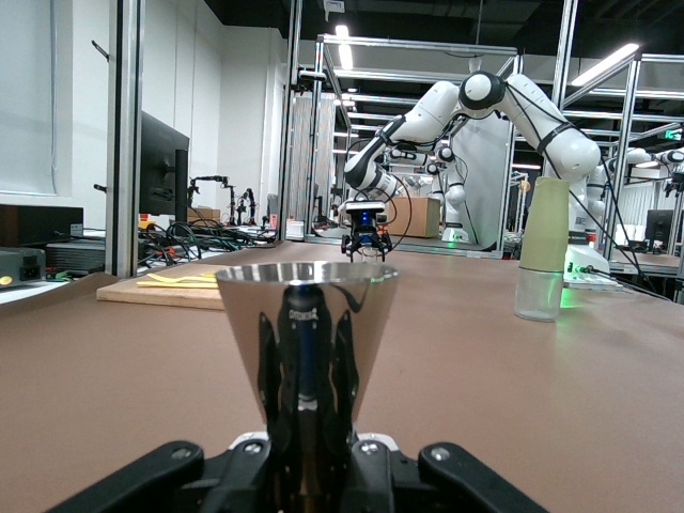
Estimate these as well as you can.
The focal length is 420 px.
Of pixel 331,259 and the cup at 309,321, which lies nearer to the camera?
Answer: cup at 309,321
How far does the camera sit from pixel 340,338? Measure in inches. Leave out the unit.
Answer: 3.6
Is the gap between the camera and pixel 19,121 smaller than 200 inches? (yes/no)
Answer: Yes.
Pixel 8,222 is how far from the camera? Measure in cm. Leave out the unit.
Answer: 67.0
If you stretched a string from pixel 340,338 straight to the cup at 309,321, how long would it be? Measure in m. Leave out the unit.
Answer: 0.008
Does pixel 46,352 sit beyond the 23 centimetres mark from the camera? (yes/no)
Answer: Yes.
